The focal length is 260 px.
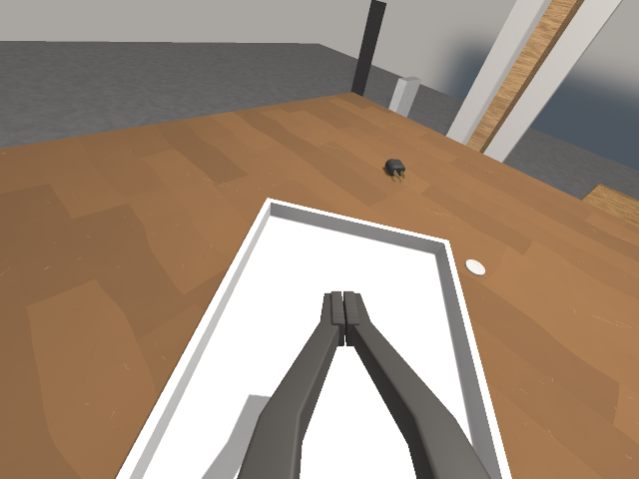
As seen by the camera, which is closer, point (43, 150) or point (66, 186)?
point (66, 186)

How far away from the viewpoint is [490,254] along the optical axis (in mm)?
342

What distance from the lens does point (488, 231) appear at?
1.243 ft

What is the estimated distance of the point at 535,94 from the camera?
1.78m

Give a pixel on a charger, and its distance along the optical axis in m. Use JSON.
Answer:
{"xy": [395, 168], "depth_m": 0.432}

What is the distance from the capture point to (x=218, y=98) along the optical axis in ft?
8.14

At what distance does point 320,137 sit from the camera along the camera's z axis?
0.51 meters

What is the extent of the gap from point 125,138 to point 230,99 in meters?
2.50

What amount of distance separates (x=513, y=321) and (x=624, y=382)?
0.332 ft

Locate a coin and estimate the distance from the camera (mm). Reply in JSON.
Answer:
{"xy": [474, 267], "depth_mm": 318}

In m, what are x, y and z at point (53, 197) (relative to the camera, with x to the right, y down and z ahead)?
(-0.302, -0.048, 0.292)

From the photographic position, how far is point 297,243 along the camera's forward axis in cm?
29.7

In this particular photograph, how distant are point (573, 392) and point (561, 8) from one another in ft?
5.82

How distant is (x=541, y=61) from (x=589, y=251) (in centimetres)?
159.3

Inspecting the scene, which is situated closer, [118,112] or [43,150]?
[43,150]

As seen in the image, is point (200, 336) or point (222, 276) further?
point (222, 276)

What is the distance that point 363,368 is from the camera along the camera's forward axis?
0.699 feet

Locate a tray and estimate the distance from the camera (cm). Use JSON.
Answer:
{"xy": [278, 326], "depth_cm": 22.6}

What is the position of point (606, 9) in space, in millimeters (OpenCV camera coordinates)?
(1603, -1285, 1437)

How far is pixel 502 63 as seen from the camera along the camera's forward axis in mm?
1833
